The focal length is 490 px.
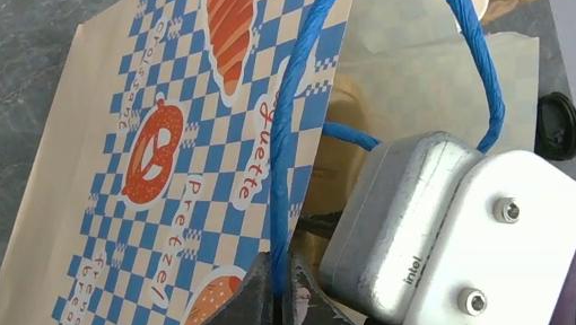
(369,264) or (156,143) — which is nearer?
(369,264)

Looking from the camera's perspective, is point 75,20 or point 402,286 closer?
point 402,286

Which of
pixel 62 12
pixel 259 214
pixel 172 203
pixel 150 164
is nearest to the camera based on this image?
pixel 259 214

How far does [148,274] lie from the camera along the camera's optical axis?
18.9 centimetres

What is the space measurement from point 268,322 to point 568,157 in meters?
0.699

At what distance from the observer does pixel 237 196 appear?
6.42 inches

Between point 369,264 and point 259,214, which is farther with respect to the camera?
point 259,214

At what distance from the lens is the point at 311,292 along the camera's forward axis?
105 mm

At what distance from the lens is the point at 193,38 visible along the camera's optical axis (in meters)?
0.214

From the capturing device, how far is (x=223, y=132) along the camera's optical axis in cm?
18.0

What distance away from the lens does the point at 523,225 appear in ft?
0.352

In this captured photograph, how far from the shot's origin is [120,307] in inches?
7.80

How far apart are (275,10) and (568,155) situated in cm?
62.9

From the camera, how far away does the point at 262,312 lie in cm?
9.5

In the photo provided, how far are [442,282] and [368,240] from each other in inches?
0.76

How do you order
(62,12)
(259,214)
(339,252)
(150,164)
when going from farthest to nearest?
(62,12), (150,164), (259,214), (339,252)

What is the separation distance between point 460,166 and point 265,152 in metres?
0.066

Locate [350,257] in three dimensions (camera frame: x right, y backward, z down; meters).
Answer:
(0.016, -0.121, 0.024)

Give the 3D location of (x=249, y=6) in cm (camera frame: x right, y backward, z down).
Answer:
(-1.5, -18.8, -5.8)

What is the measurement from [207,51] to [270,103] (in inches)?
2.04

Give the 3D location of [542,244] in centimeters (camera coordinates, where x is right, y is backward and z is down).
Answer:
(5.6, -10.7, 1.8)

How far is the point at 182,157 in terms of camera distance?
19.5cm
